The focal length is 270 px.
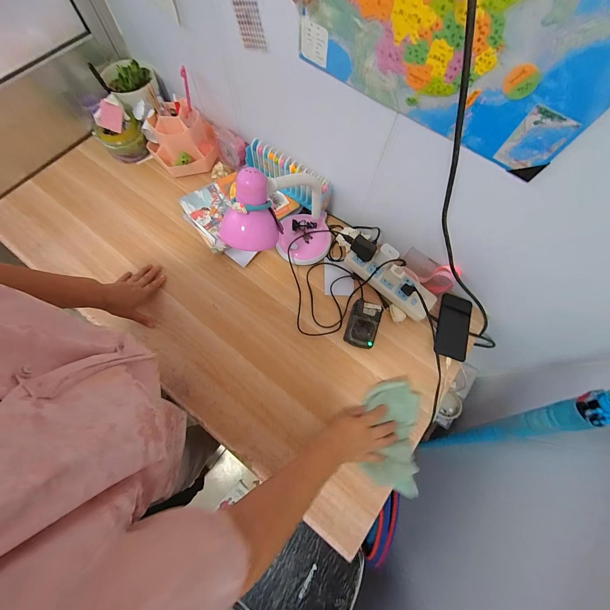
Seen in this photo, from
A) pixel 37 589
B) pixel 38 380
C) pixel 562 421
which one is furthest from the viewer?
pixel 562 421

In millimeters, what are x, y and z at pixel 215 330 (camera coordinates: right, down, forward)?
(-210, 59, 622)

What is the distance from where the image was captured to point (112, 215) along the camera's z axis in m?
0.719

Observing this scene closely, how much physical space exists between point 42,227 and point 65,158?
8.46 inches

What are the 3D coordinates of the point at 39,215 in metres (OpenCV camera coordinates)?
(-0.708, -0.239, 0.710)

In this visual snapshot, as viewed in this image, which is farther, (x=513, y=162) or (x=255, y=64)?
(x=255, y=64)

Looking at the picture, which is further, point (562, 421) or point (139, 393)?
point (562, 421)

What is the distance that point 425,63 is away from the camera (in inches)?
13.88

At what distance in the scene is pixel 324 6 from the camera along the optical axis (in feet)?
1.224

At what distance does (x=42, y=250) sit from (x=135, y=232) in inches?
9.21

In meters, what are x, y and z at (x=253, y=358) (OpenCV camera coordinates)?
(-0.118, 0.123, 0.607)

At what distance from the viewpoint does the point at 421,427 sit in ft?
1.856

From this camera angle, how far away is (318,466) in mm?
449

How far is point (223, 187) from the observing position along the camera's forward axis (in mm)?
707

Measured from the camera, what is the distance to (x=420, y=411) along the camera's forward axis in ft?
1.892

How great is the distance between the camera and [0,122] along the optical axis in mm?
716

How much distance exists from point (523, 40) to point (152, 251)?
759mm

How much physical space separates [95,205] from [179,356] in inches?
19.62

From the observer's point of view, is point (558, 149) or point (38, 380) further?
point (558, 149)

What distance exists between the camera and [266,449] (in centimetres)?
54.6

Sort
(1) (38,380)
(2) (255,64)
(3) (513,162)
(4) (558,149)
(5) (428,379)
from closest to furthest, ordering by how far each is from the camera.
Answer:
(1) (38,380), (4) (558,149), (3) (513,162), (5) (428,379), (2) (255,64)

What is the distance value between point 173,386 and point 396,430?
0.481 m

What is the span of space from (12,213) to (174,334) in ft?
1.900
